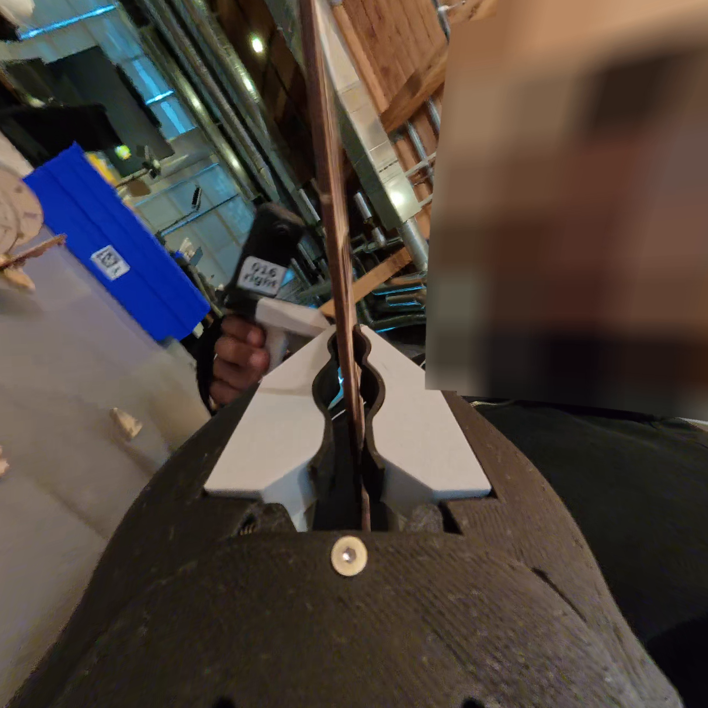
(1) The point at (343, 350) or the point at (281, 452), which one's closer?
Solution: The point at (281, 452)
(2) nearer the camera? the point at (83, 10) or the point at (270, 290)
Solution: The point at (270, 290)
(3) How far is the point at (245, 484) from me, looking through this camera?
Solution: 6.5 cm
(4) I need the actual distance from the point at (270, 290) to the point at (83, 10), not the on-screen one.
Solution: 798.3 cm
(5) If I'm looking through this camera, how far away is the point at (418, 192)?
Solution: 339.9 cm
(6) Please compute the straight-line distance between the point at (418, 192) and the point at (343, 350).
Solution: 385.3 cm
